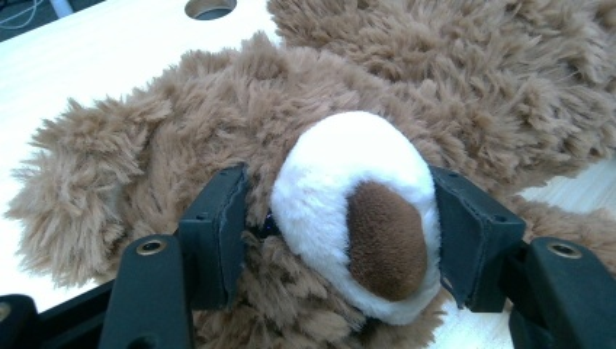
I'd like to know the distance between the white muzzle at (353,218) and point (118,71). In millimeters, please. A rough figure will do. Write numbers in words.
Answer:
Two hundred sixty-three millimetres.
Camera distance of point (497,16), in millimeters? A rough figure will do. Write numbers in words.
Answer:
One hundred eleven millimetres.
Which has the larger distance to the camera, the white muzzle at (353,218) or point (487,114)?
Answer:
Point (487,114).
Point (118,71) is how far from the camera, in millimeters? A rough figure will do. Write numbers in words.
Answer:
Two hundred fifty-two millimetres.
